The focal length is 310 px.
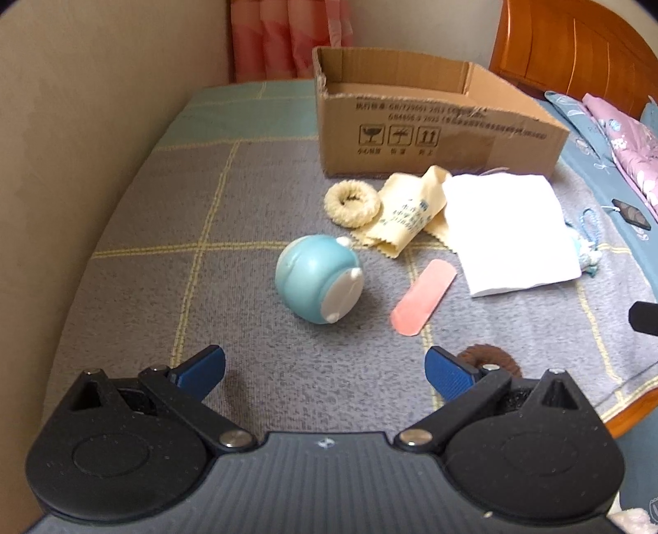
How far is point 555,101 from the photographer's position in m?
0.780

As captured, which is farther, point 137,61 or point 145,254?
point 137,61

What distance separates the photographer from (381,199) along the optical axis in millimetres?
234

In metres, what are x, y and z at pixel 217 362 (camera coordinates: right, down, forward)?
(-0.048, 0.039, 0.128)

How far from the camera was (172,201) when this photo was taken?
240 millimetres

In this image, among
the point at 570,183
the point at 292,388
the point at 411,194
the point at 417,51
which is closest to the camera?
the point at 292,388

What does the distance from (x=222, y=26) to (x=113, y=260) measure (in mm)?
664

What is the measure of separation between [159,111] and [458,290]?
407mm

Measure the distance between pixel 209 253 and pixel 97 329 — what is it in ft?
0.327

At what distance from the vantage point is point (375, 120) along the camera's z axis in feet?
0.694

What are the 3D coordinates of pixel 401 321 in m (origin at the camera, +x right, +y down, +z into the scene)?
(0.045, 0.027, 0.175)

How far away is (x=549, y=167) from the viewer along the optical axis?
0.802 ft

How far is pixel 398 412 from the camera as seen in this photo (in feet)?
0.472

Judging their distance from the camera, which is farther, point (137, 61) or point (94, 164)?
point (137, 61)

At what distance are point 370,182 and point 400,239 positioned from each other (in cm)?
8.9

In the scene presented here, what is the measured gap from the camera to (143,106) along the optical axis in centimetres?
28.3

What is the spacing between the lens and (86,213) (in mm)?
209

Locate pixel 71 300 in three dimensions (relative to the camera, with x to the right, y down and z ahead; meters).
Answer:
(-0.208, 0.020, 0.186)

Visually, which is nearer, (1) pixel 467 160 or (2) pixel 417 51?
(1) pixel 467 160

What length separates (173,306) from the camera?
0.179m

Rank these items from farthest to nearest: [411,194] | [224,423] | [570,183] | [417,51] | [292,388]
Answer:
1. [417,51]
2. [570,183]
3. [411,194]
4. [292,388]
5. [224,423]

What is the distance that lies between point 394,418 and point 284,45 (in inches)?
31.80

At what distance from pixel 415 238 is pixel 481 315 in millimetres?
74
